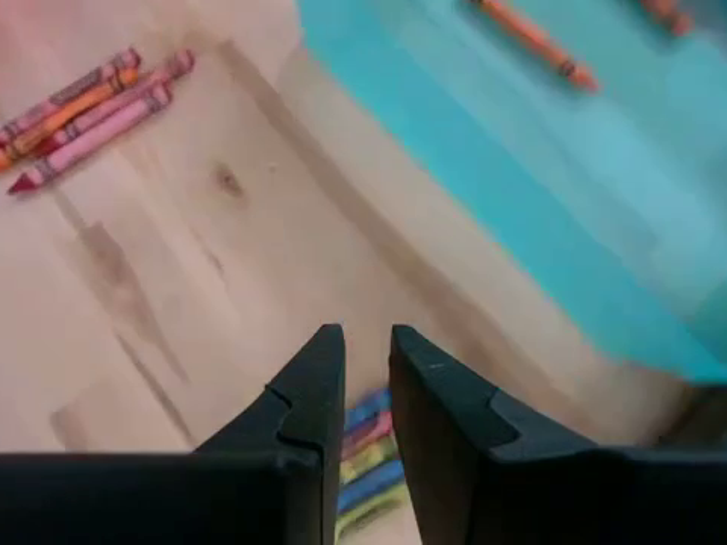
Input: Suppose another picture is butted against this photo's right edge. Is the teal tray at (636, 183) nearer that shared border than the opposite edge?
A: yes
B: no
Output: A
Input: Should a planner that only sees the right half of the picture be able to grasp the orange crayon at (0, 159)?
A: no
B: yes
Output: A
